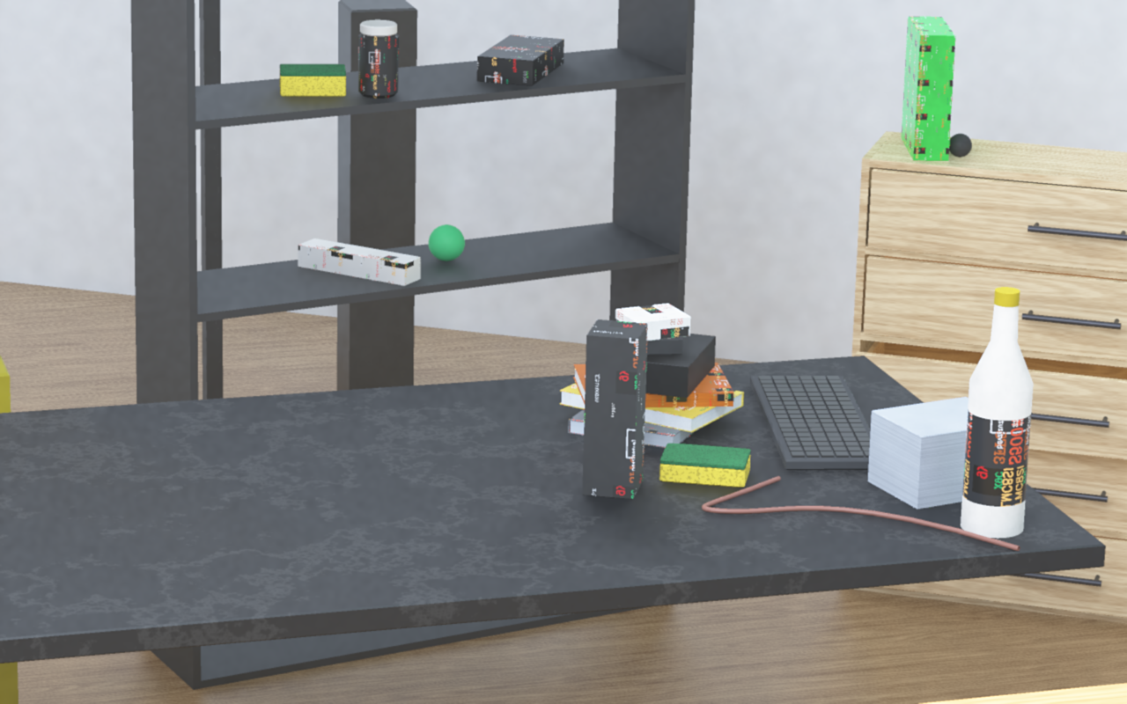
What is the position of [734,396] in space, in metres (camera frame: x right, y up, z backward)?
(0.227, -0.059, -4.406)

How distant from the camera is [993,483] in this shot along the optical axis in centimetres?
399.7

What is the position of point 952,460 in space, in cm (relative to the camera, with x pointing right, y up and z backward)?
(48.2, -13.5, -411.3)

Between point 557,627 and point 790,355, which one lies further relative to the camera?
point 790,355

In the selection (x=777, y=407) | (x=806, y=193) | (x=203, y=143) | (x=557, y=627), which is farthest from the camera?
(x=806, y=193)

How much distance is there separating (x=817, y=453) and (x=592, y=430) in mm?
327

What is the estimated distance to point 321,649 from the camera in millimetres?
5356

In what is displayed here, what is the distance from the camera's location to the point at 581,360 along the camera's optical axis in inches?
273.43

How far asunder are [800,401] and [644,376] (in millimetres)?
394

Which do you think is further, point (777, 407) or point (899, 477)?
point (777, 407)

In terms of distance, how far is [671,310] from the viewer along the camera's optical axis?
14.421ft

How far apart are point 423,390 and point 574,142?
2476 millimetres

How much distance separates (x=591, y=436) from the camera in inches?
161.62

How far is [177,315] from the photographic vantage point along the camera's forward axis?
16.680ft

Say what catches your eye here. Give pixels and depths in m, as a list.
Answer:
- bottle (998,429): 3.977 m

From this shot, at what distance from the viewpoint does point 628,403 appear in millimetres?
4084

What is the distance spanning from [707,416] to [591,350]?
33.0cm

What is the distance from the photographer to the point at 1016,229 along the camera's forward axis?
5438mm
